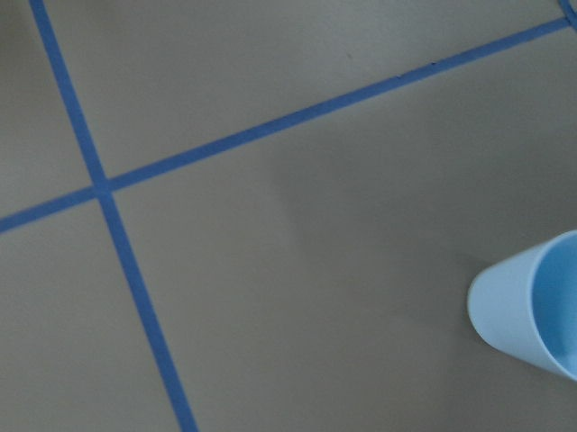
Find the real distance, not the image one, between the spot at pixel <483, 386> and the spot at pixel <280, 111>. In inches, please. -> 9.2 inches
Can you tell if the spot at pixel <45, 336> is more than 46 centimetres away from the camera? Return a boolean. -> False
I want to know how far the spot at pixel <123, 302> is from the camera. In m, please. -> 0.271 metres
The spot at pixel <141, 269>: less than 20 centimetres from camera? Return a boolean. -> False
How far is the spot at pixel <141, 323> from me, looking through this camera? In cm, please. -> 26.9 centimetres
